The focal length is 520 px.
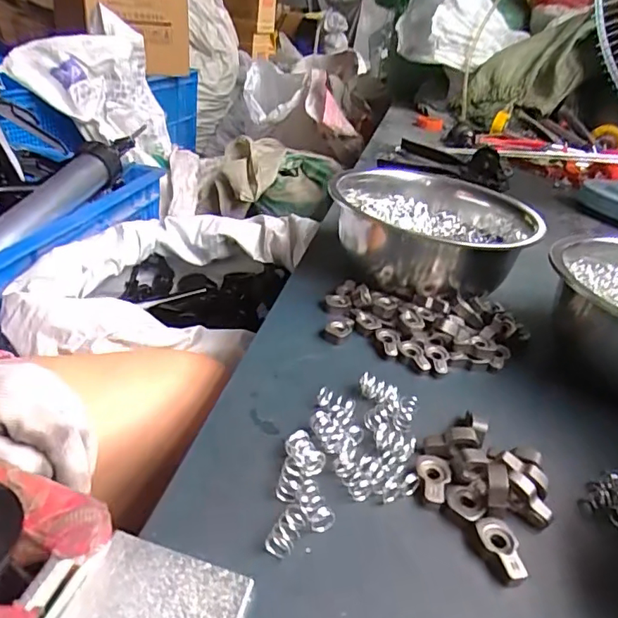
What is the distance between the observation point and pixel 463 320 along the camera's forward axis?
39.9 cm

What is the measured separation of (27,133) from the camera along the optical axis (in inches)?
35.36

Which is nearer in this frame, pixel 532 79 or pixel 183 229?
pixel 183 229

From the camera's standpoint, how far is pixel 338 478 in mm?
270

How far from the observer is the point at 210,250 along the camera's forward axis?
77.5cm

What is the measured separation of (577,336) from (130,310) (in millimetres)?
400

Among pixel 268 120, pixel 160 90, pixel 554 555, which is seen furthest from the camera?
pixel 160 90

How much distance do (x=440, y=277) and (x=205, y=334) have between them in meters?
0.23

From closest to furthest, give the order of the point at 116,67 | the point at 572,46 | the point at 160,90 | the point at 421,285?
the point at 421,285
the point at 572,46
the point at 116,67
the point at 160,90

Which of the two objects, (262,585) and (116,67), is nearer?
(262,585)

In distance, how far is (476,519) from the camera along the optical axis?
25.0cm

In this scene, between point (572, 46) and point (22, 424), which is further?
point (572, 46)

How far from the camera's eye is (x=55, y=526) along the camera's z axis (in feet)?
0.63

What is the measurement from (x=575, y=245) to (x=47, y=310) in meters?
0.47

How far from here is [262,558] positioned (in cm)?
22.5

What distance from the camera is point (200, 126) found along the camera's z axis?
2.30 meters

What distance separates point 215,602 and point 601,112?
1.11 meters

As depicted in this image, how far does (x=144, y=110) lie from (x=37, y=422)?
1.42 m

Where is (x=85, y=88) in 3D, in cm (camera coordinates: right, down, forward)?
(-61.3, -60.5, 142.8)

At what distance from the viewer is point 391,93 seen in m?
1.39

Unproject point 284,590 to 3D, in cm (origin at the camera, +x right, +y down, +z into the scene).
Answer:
(-1.0, 11.6, 21.4)

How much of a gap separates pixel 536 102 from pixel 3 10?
7.604 feet

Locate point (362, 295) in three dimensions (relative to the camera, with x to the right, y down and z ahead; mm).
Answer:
(43, -11, 416)
